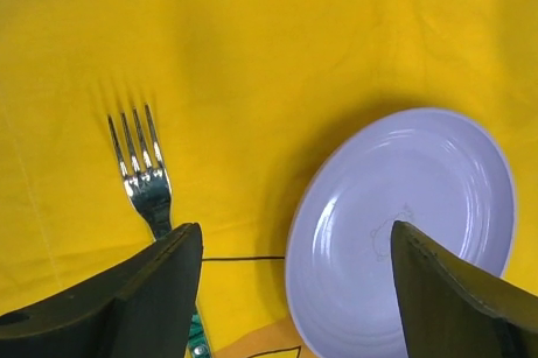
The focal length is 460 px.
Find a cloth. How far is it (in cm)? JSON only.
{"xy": [271, 23], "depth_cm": 26.8}
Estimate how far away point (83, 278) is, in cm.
25.5
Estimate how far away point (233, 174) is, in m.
0.28
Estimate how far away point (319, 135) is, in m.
0.30
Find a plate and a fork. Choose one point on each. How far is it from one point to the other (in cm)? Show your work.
Plate: at (424, 168), depth ≈ 33.5 cm
Fork: at (147, 185), depth ≈ 25.9 cm
Gap across the image ≈ 18.0 cm
Depth gap = 33.5 - 25.9 = 7.6 cm
Total distance = √(gap across the image² + depth gap²) = √(18.0² + 7.6²) = 19.5 cm
